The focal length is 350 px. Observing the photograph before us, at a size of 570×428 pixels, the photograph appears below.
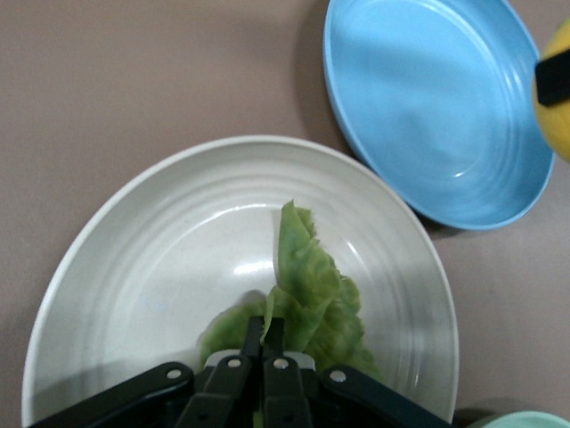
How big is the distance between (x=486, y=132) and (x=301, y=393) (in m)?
0.245

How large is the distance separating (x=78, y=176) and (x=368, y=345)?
165mm

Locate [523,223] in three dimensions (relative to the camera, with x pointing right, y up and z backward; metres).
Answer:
(0.181, -0.004, -0.263)

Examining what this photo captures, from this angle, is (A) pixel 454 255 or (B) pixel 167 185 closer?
(B) pixel 167 185

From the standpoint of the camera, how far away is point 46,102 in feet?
0.507

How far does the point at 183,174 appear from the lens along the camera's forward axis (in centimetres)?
15.6

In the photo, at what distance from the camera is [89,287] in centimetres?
14.4

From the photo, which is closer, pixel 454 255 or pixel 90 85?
pixel 90 85

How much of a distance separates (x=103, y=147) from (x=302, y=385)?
13.6cm

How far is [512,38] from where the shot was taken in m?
0.263

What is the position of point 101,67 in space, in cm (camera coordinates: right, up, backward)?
(-9.1, 7.3, -16.6)

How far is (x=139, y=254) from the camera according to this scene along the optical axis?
154mm

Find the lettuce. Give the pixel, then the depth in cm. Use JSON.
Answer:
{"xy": [312, 285], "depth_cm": 16.9}

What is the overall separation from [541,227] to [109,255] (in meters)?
0.303

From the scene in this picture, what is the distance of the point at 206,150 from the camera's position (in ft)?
0.504

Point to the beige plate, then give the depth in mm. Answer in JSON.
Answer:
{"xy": [161, 267], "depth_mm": 157}

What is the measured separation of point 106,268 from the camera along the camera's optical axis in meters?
0.148

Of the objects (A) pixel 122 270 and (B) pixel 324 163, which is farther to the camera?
(B) pixel 324 163

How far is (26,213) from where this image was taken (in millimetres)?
144
